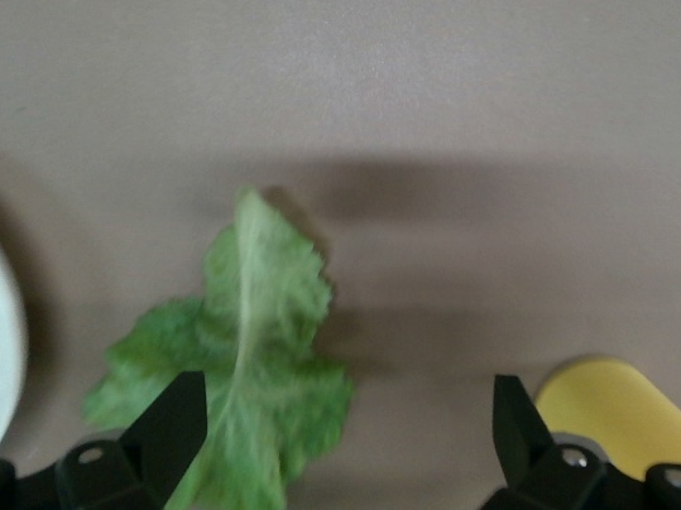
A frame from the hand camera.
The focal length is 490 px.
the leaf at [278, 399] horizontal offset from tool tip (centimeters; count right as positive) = -4
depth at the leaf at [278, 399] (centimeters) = 23
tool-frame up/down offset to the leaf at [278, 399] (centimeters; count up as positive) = -4
